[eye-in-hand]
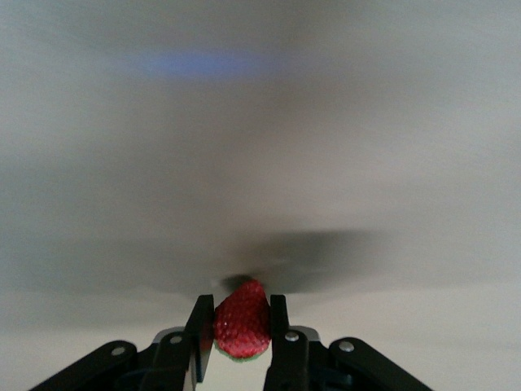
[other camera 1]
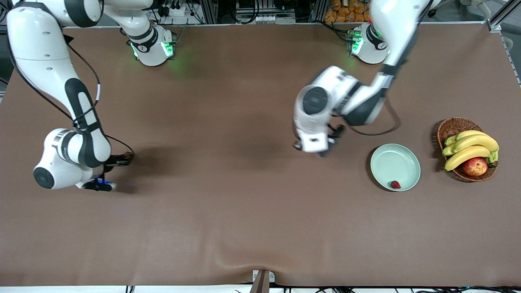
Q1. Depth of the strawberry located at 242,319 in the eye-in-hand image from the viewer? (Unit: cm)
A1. The strawberry located at 242,319 in the eye-in-hand image sits about 14.4 cm away.

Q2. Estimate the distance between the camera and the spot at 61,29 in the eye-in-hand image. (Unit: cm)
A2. Roughly 9.6 cm.

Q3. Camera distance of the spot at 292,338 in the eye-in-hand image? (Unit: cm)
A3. The spot at 292,338 in the eye-in-hand image sits about 11.5 cm away.

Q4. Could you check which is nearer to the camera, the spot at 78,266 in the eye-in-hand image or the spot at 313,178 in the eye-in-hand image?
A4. Pretty sure it's the spot at 313,178 in the eye-in-hand image.

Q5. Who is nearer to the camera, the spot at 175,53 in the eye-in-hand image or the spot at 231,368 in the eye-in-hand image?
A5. I'd say the spot at 175,53 in the eye-in-hand image.

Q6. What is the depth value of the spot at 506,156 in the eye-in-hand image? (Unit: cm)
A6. 11.1 cm from the camera.

